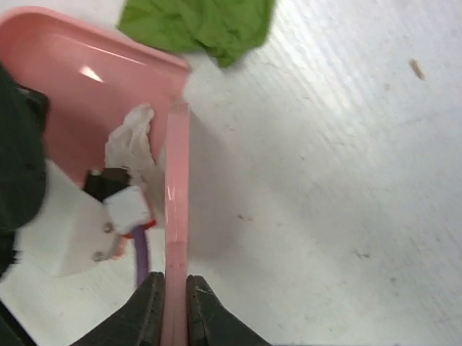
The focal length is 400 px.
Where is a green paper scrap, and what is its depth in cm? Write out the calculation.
Position in the image: (226, 23)
Edges: (119, 28), (268, 28)
Size in pixels = 268 − 119 = 149 px
True size ≈ 9.2 cm
Distance from the camera = focal length × true size ÷ size in pixels = 400 × 9.2 ÷ 149 = 24.7 cm
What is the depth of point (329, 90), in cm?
23.8
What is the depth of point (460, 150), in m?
0.231
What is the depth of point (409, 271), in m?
0.258
